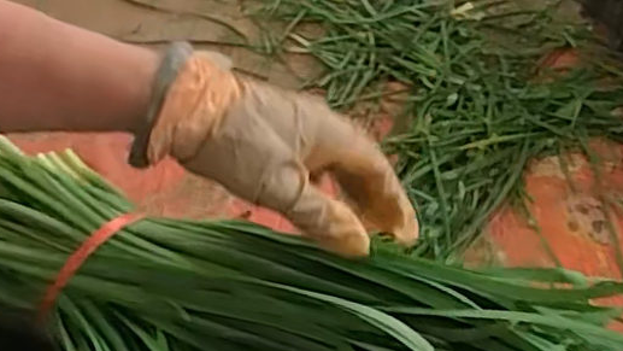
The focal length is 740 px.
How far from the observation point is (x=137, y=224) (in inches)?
18.13

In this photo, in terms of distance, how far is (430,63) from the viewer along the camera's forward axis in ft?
3.73

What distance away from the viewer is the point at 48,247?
439mm

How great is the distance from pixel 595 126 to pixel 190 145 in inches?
33.77

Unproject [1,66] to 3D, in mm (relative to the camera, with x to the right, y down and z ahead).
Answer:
(-139, -50, 348)

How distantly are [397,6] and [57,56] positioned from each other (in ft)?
3.19

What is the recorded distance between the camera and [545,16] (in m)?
1.23

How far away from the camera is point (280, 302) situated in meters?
0.41

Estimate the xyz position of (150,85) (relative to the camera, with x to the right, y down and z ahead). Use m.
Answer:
(-0.075, -0.044, 0.358)

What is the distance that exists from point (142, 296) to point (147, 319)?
13mm

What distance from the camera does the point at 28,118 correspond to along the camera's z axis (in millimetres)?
364

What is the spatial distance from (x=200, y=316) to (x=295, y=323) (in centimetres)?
5.3

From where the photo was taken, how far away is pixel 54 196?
453mm

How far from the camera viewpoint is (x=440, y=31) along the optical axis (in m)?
1.20

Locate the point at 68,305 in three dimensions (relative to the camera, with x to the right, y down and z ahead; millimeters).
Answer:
(-132, 70, 427)

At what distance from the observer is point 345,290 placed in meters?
0.42
